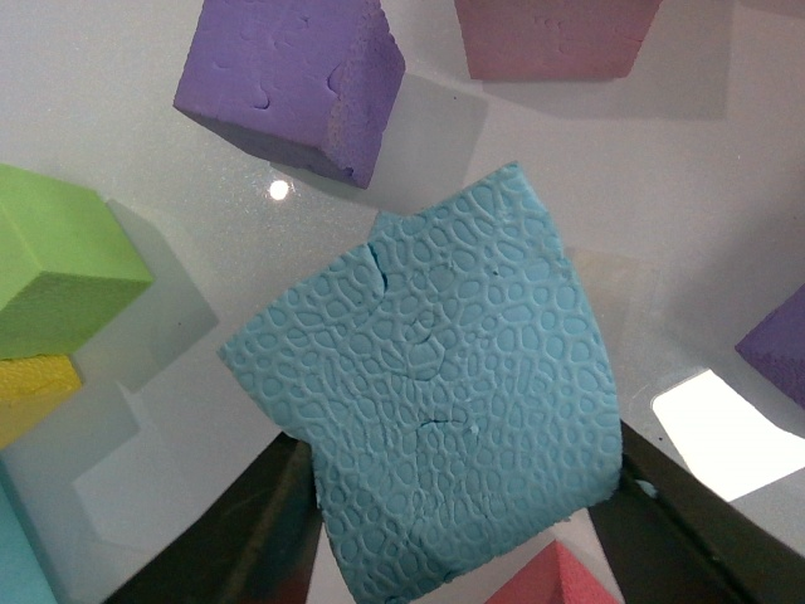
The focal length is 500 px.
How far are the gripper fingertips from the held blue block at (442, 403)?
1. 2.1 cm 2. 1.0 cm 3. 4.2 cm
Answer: 1
